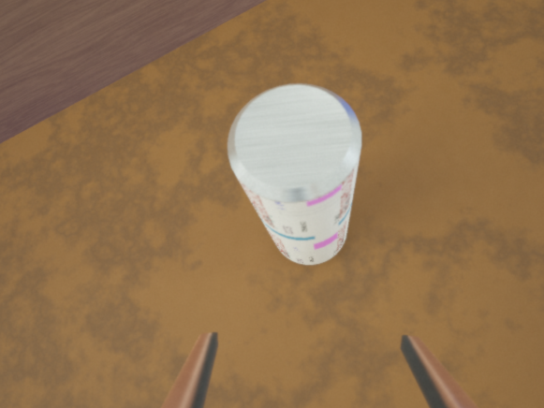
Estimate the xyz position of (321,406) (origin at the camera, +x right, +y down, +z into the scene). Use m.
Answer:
(0.031, 0.126, 0.224)

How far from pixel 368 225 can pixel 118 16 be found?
561 millimetres

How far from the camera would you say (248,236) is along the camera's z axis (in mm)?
269

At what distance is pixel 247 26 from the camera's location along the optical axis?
33.9 cm

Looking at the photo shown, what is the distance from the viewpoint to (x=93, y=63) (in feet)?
2.10

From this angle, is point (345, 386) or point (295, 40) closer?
point (345, 386)

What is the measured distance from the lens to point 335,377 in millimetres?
229

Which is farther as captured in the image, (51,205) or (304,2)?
(304,2)

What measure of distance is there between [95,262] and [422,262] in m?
0.24

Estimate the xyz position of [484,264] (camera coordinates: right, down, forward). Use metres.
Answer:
(0.141, 0.040, 0.238)

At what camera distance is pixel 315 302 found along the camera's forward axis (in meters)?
0.25

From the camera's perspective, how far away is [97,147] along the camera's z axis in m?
0.32

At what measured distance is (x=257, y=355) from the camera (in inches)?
9.45

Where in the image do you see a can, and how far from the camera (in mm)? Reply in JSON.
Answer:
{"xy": [299, 167], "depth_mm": 134}

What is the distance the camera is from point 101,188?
302 mm

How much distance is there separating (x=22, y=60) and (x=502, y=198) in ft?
2.23

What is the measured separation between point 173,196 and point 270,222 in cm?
14.1
